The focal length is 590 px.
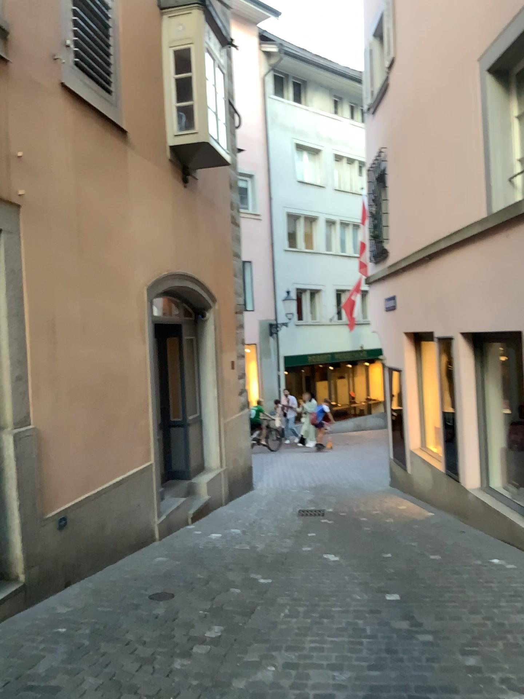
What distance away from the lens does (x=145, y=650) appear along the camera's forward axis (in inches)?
129

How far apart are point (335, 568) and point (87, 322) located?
115 inches

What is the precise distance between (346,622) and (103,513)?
7.57ft

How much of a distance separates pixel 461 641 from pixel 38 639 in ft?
8.00

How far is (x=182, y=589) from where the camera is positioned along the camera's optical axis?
14.2 ft

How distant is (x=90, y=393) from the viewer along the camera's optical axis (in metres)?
4.98

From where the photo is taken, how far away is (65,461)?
4574mm

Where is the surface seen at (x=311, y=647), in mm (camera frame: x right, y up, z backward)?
(283, -1715, -3291)

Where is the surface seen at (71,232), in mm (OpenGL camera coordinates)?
(-1555, 898, -4793)

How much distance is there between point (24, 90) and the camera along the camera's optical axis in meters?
4.22

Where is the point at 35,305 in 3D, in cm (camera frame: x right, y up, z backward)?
(-165, 26, -428)

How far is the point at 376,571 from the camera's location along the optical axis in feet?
15.5

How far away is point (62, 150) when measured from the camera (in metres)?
4.73

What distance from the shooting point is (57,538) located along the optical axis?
4379mm

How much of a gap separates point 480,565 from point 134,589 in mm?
2789

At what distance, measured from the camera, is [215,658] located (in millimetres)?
3176
